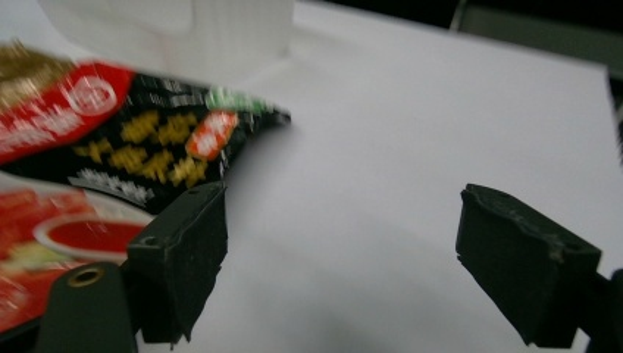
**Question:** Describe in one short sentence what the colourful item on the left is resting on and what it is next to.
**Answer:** The printed food packet is on a white surface, next to a white plastic container.

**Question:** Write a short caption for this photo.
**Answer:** Open black gripper beside a food packet

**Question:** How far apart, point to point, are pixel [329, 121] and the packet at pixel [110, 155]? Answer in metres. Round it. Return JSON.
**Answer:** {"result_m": 0.14}

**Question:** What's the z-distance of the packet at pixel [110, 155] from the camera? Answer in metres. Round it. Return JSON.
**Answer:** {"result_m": 0.17}

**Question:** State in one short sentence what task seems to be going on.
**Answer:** The open gripper seems to be about to pick up or move something on the table, perhaps the food packet.

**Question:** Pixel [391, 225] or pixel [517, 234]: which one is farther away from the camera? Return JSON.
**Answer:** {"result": "pixel [391, 225]"}

